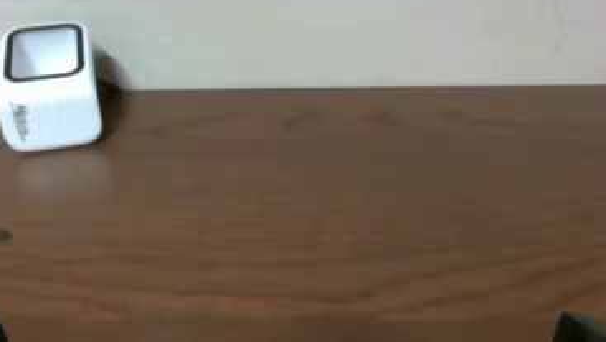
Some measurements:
straight-line distance the surface at 0,63 to the surface at 136,281 ... 28.0cm
the surface at 142,263 depth from viewpoint ... 36.0cm
the surface at 0,63 z distance from camera ... 48.1cm
the surface at 436,23 distance to camera ... 58.5cm
the surface at 235,336 z-depth ... 30.8cm
distance from camera to the surface at 217,309 ... 32.4cm
distant one of the surface at 354,116, the surface at 136,281 ... the surface at 354,116
